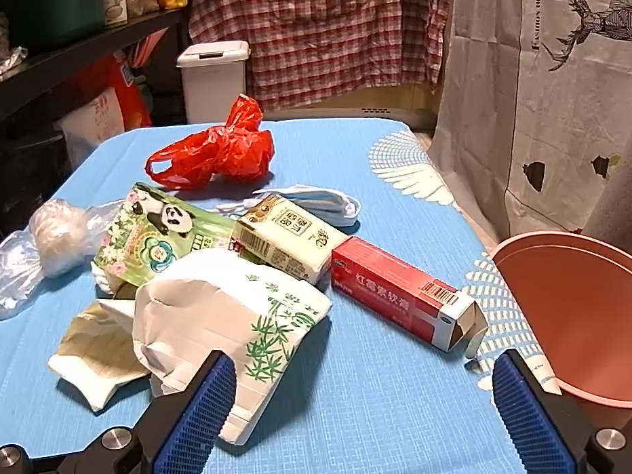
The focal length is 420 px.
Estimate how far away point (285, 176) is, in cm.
45.3
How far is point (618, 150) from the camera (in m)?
0.538
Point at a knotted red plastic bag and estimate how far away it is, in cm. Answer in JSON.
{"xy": [216, 150], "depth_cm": 39.0}
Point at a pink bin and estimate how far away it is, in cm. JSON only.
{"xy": [602, 326], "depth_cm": 46.8}
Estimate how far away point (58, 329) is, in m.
0.243
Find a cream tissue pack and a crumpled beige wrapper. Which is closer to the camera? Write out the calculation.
Cream tissue pack: at (291, 238), depth ≈ 30.2 cm
Crumpled beige wrapper: at (97, 354), depth ≈ 21.0 cm
Compare the depths: 21.0 < 30.2
Closer to the camera: crumpled beige wrapper
